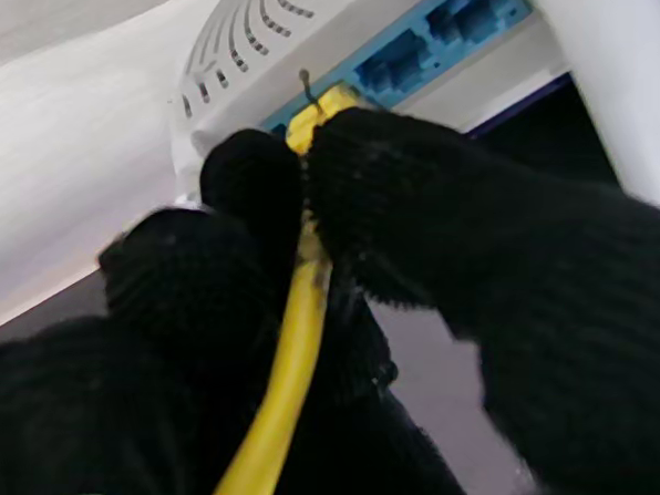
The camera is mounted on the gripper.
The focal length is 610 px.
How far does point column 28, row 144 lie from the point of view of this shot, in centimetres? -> 22cm.
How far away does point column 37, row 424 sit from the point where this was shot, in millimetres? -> 65mm.
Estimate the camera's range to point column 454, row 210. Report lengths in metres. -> 0.08m.
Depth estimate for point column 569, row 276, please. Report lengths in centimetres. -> 7cm.
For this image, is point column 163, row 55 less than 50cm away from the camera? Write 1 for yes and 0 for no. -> 1
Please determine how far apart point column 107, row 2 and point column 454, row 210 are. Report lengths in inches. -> 5in.
